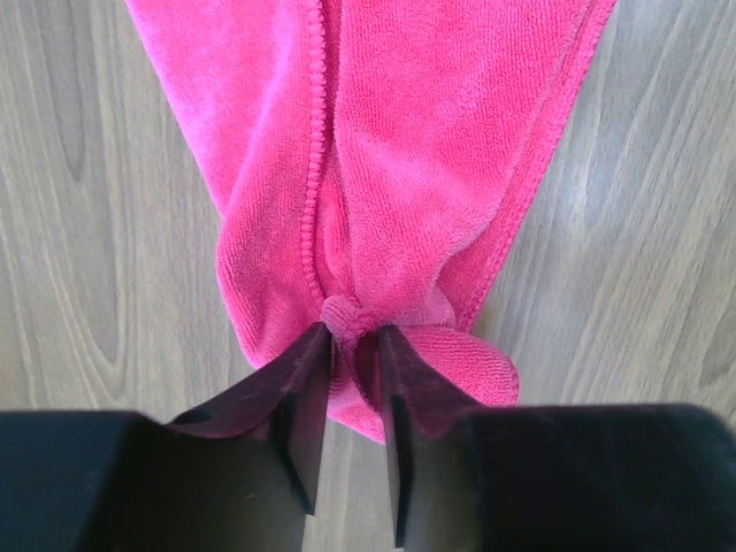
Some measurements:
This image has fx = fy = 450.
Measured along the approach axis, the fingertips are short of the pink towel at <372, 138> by 56 mm.
